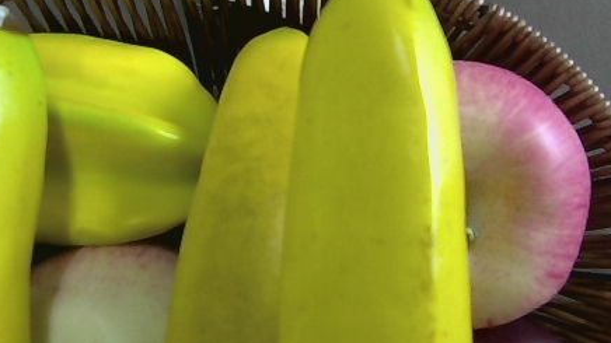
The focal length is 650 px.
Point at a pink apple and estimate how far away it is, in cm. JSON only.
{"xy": [523, 150], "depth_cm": 17.8}
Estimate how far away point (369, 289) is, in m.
0.120
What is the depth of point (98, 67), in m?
0.215
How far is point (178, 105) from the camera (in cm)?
21.2
